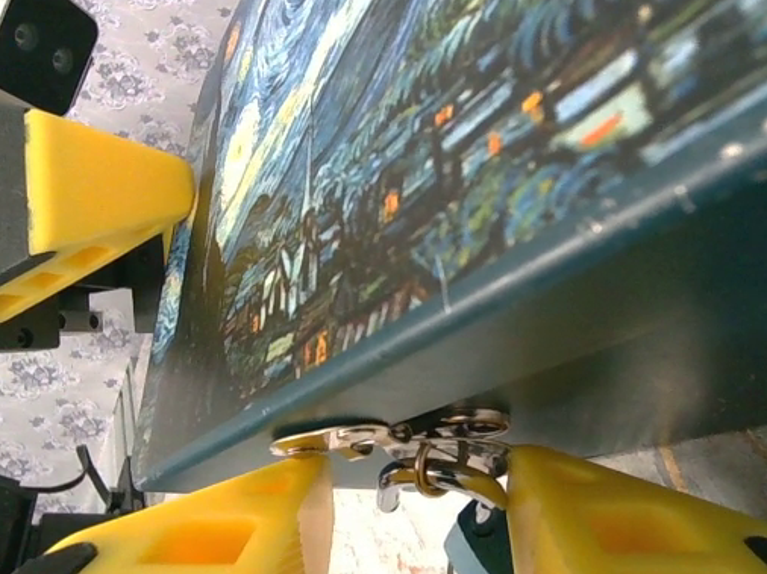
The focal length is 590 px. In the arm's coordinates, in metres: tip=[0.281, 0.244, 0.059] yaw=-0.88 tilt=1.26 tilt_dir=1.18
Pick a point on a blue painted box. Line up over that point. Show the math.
Blue painted box: at (531, 87)
Going straight down, the gripper lands at: (418, 477)
Gap right in the picture: about 0.061 m
Gap up in the picture: about 0.014 m
Picture right, in the arm's axes = (cos(yaw), sin(yaw)) = (cos(-0.88), sin(-0.88)) = (0.637, -0.771)
Picture up, in the arm's axes = (-sin(yaw), cos(yaw)) = (0.771, 0.637)
Move = gap right * picture right + gap up * picture up = 0.061 * (0.637, -0.771) + 0.014 * (0.771, 0.637) = (0.050, -0.038) m
Target = tip + move = (0.281, 0.244) + (0.050, -0.038) = (0.331, 0.206) m
Length of the move = sqrt(0.050^2 + (-0.038)^2) = 0.063 m
Lined up before the move (within 0.02 m)? 0.063 >= 0.02, so no
